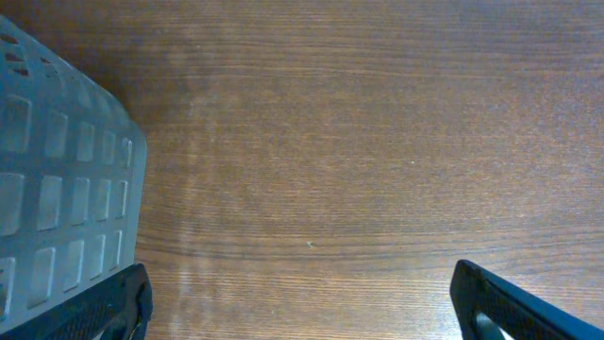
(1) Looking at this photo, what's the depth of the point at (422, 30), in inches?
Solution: Estimated at 10.9 inches.
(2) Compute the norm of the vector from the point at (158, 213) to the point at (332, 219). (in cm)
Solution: They're about 15.5 centimetres apart.
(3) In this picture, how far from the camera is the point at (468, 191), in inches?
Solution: 10.3 inches or so.
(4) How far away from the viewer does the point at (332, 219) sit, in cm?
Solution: 26.6 centimetres, roughly.
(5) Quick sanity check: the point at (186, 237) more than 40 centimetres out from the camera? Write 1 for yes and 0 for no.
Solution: 0
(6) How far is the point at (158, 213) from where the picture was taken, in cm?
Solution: It's roughly 27.2 centimetres from the lens.
